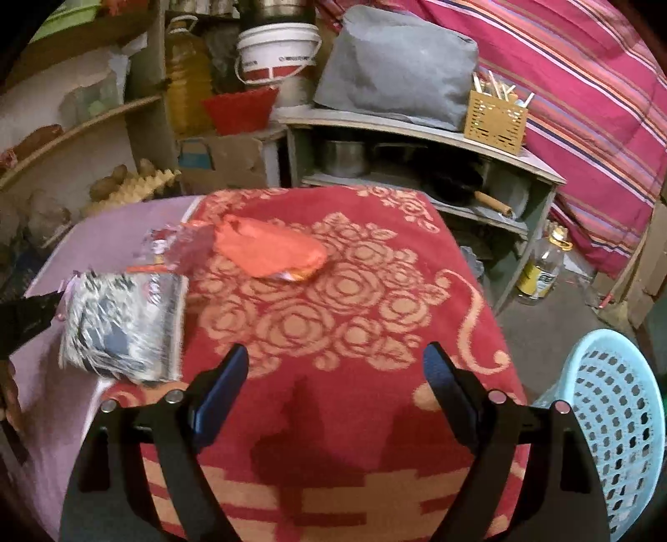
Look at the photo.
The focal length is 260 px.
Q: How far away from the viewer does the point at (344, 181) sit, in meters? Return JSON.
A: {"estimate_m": 0.728}
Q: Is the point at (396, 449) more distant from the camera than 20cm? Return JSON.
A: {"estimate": false}
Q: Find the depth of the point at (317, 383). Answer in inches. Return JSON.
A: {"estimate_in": 6.2}
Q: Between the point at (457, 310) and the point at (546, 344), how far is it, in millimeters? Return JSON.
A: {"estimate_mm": 884}
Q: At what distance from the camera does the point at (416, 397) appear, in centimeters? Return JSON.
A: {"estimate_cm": 14.7}
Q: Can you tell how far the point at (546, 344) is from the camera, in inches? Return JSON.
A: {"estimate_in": 27.3}
